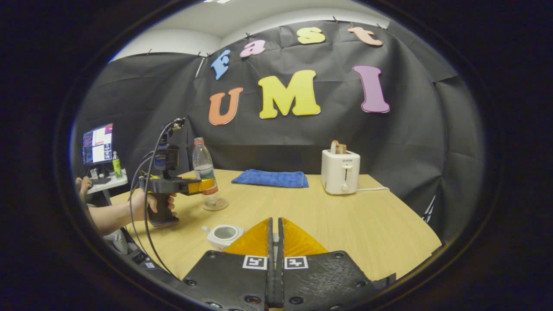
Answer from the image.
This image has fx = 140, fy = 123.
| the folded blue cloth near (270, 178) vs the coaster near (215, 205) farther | the folded blue cloth |
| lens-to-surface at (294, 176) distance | 26.5 inches |
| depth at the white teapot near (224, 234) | 7.9 inches |
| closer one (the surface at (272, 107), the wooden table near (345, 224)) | the wooden table near (345, 224) |
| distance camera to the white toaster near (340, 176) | 17.4 inches |
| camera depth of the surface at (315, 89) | 24.6 inches |
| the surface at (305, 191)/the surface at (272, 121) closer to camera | the surface at (305, 191) |
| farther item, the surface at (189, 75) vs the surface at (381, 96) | the surface at (189, 75) |
